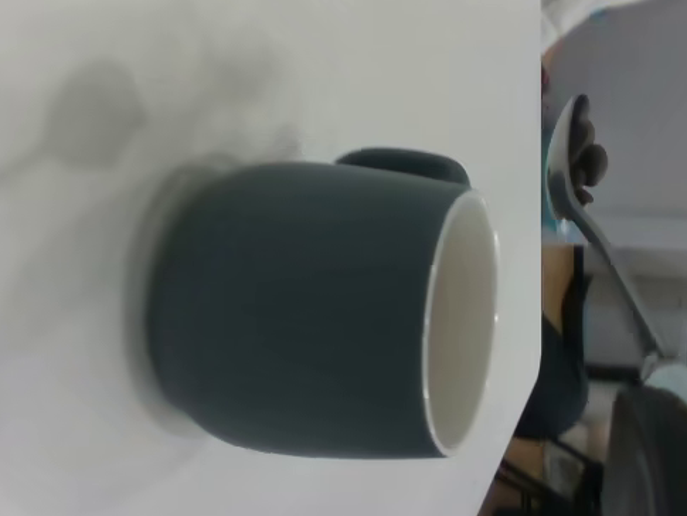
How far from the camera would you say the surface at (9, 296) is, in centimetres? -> approx. 21.9 centimetres
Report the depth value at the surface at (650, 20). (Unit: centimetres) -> approx. 172.3 centimetres
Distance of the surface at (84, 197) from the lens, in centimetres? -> approx. 24.0 centimetres
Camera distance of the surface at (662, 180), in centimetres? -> approx. 192.4 centimetres
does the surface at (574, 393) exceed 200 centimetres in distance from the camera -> no
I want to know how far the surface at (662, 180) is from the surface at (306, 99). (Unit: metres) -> approx. 1.734 metres
